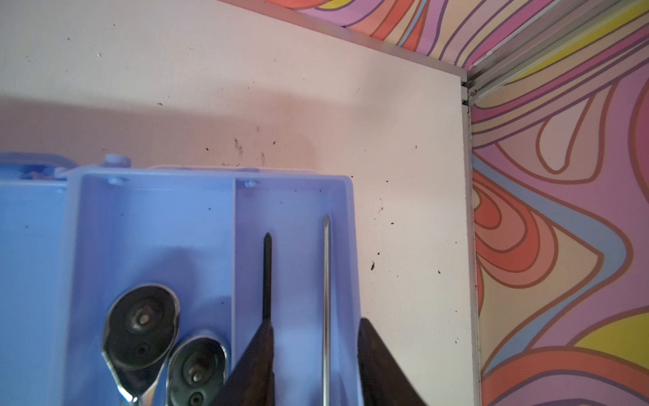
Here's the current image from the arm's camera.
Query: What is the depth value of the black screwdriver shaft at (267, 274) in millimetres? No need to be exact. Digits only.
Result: 124
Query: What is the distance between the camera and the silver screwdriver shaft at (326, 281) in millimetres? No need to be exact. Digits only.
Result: 133
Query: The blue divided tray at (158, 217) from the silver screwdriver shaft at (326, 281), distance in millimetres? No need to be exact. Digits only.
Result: 95
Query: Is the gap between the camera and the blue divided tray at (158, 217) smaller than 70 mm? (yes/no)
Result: No.
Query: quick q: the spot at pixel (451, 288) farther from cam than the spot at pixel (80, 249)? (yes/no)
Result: Yes.
